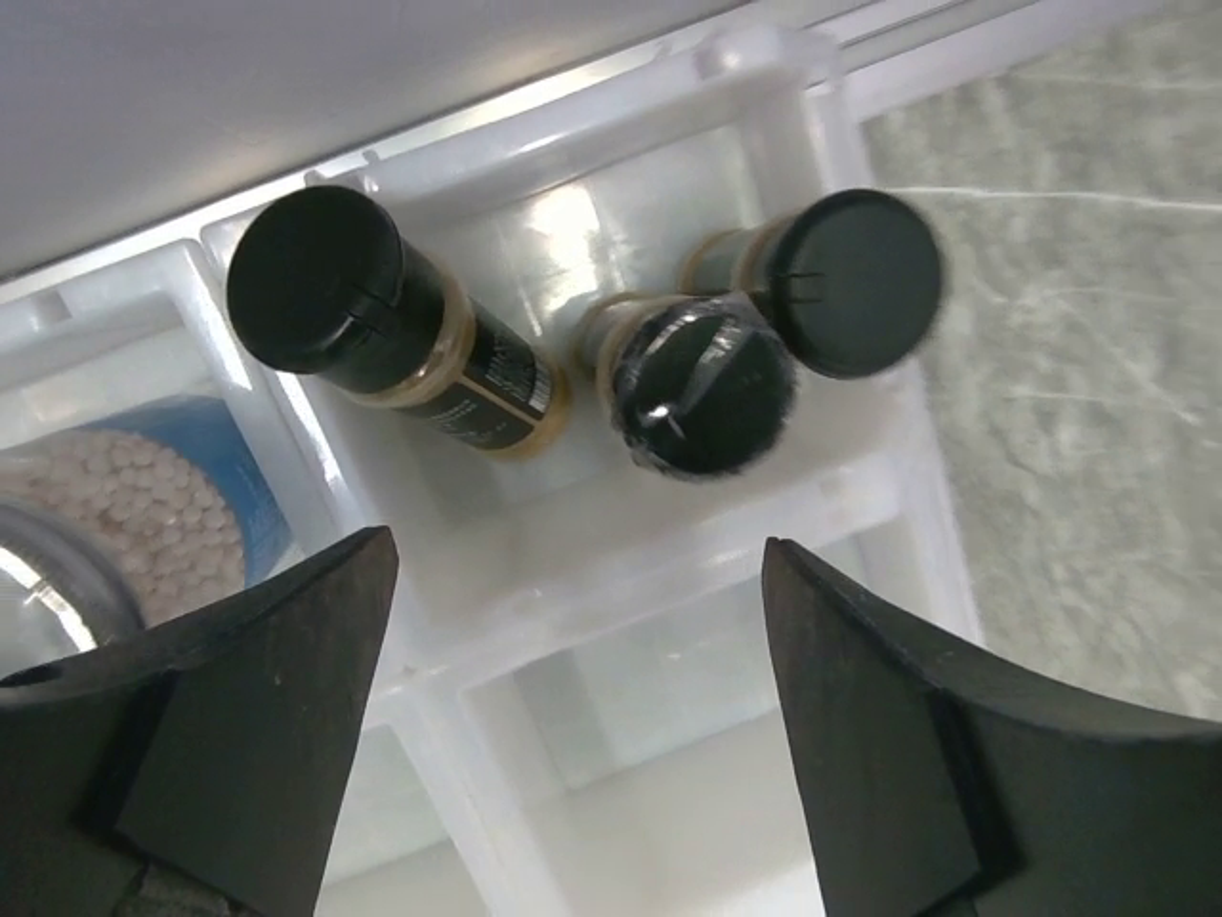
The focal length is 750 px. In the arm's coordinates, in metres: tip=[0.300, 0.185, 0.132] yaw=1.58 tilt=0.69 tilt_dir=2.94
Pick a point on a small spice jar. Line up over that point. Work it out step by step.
Small spice jar: at (337, 300)
Going straight down, the gripper lands at: (541, 455)
Gap right in the image ≈ -0.047 m
Gap up in the image ≈ 0.048 m
Image right, in the arm's axes = (cos(yaw), sin(yaw)) = (cos(1.58), sin(1.58)) = (-0.009, 1.000)
Image up, in the arm's axes = (-sin(yaw), cos(yaw)) = (-1.000, -0.009)
Move = gap right · image right + gap up · image up = -0.047 · (-0.009, 1.000) + 0.048 · (-1.000, -0.009) = (-0.048, -0.047) m
New position = tip + move = (0.300, 0.185) + (-0.048, -0.047) = (0.252, 0.138) m
Length of the move = √((-0.048)² + (-0.047)²) = 0.067 m
Lined up before the move (within 0.02 m)? 0.067 ≥ 0.02, so no
